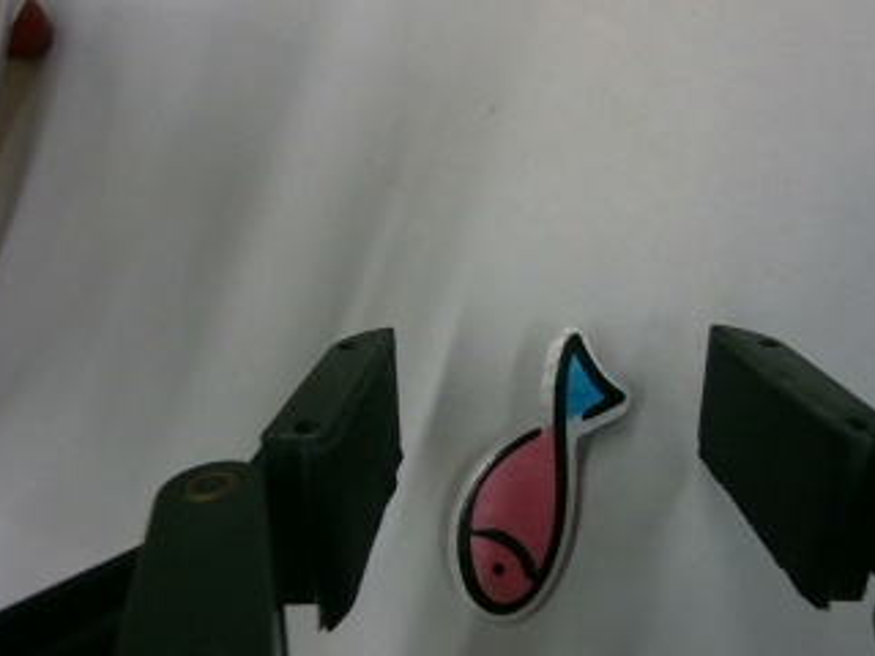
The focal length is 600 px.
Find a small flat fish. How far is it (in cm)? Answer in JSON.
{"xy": [529, 504], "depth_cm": 11.1}
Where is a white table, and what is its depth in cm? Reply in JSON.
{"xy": [747, 165], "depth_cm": 12.0}
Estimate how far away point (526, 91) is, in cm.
12.9
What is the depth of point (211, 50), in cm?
14.1
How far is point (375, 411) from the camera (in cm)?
8.3
